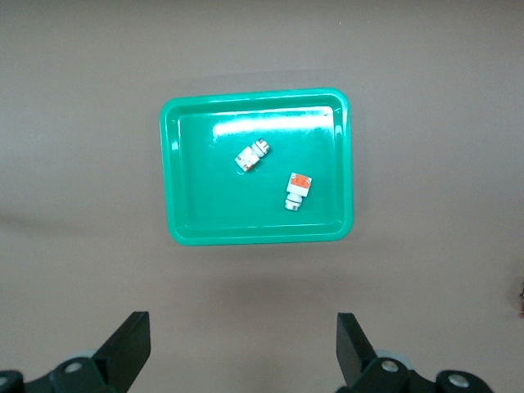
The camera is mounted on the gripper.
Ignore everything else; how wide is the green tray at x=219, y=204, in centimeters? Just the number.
32.9
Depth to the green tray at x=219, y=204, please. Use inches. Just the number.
23.4
